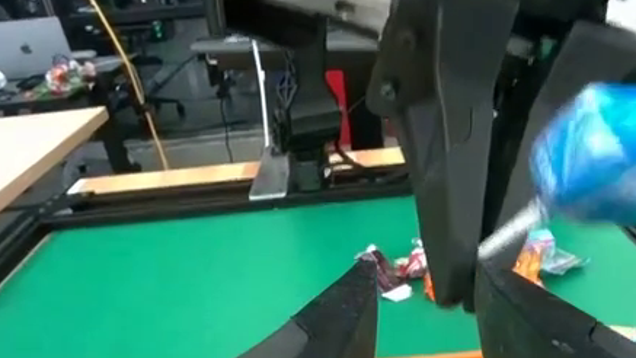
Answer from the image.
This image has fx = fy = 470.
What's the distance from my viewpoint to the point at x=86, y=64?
209.1 cm
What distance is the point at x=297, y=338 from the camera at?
6.7 cm
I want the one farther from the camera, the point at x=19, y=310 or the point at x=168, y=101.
The point at x=168, y=101
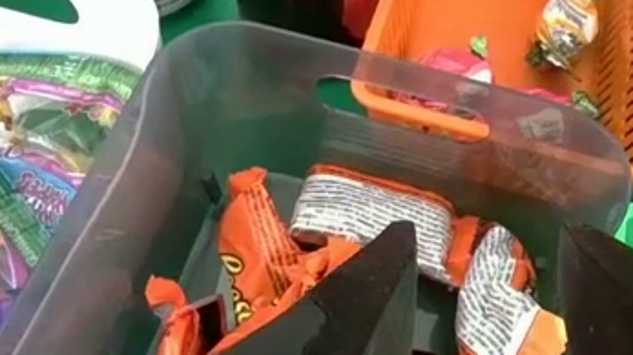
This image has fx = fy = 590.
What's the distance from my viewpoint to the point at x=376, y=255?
8.9 cm
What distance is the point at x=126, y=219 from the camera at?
18.1 cm
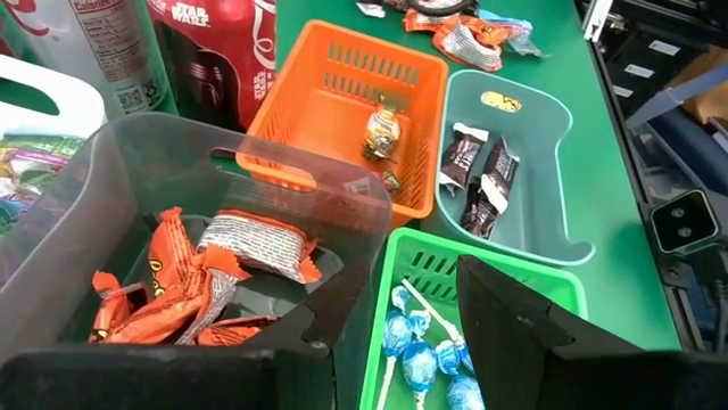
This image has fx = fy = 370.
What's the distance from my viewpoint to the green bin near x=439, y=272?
21.7 cm
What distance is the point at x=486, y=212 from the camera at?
27.5 cm
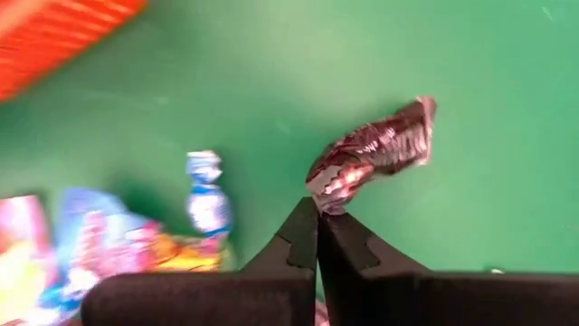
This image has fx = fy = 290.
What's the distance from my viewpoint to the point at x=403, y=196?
15.5 cm
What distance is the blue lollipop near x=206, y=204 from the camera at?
13.9 cm
